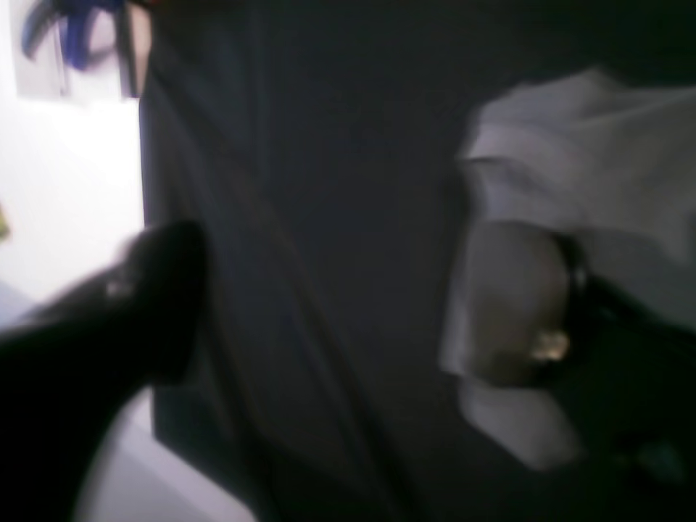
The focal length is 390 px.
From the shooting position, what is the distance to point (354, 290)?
308mm

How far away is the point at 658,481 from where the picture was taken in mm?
232

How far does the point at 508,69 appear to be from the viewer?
21.1cm

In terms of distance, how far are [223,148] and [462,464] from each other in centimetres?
32.2

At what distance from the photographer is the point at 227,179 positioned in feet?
1.13

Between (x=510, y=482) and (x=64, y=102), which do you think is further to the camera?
(x=64, y=102)

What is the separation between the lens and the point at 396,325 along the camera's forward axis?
299mm

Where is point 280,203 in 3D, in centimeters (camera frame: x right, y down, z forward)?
(-5.5, -4.7, 32.2)

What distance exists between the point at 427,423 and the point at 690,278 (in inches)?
7.80

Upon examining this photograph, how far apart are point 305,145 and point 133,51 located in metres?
0.20

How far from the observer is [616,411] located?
23.4 cm

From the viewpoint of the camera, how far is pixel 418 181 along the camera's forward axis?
0.26 metres

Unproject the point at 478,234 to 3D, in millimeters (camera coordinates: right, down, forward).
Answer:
(81, -16, 247)

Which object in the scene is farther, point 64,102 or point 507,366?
point 64,102

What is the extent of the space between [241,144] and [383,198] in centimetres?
13.4

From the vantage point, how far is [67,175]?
19.14 inches

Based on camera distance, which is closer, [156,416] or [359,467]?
[359,467]

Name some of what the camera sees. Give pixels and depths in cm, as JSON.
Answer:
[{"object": "T-shirt", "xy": [635, 159], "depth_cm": 19.4}]
